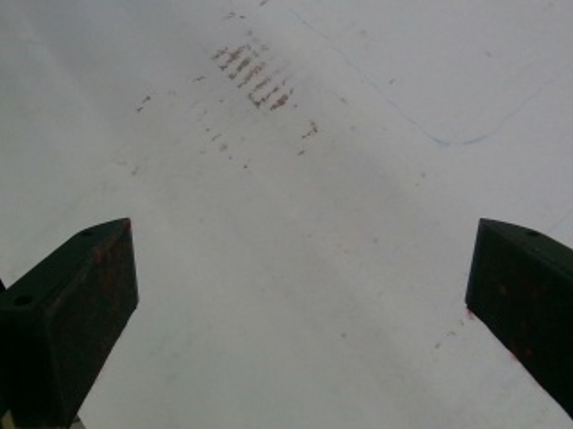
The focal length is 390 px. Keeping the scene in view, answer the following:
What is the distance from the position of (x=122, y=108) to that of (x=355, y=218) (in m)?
0.18

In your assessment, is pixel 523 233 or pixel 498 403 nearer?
pixel 523 233

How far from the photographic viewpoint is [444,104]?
0.27 meters

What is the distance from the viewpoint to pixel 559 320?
0.238ft

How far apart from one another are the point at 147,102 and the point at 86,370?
9.36 inches

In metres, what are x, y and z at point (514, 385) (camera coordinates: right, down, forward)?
(0.124, 0.093, 0.217)

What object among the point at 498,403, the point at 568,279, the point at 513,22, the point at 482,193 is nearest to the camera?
the point at 568,279

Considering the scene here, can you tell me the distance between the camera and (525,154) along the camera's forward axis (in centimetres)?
25.3

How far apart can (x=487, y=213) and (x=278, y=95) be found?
0.15m

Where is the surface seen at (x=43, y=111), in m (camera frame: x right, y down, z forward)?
(-0.179, -0.076, 0.275)

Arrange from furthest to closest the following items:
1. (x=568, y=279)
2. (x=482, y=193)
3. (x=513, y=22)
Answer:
(x=513, y=22) → (x=482, y=193) → (x=568, y=279)

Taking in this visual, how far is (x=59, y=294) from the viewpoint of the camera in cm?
6.3

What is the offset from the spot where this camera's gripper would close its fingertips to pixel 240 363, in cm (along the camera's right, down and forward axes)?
(-2.9, 8.0, 11.2)

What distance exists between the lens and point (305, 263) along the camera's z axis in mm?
239

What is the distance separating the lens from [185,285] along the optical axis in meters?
0.24

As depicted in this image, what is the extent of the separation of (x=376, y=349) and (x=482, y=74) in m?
0.20

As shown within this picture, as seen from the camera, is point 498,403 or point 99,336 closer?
point 99,336

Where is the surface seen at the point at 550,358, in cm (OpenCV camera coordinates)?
(4.9, 2.7, 7.5)

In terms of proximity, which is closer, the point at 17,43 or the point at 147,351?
the point at 147,351

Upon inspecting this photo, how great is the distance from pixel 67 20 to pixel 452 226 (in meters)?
0.32

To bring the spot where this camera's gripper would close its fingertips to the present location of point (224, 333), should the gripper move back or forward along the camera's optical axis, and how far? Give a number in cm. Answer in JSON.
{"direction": "forward", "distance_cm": 11.6}

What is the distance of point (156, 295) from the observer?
23.6cm

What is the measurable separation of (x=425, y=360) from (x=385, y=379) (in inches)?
0.98

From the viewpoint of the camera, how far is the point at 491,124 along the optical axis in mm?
260

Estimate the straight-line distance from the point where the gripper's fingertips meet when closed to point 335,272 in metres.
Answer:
0.13

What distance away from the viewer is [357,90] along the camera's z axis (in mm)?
270

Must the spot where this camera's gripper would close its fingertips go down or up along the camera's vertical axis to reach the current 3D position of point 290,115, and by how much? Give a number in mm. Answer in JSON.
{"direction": "up", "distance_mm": 74}
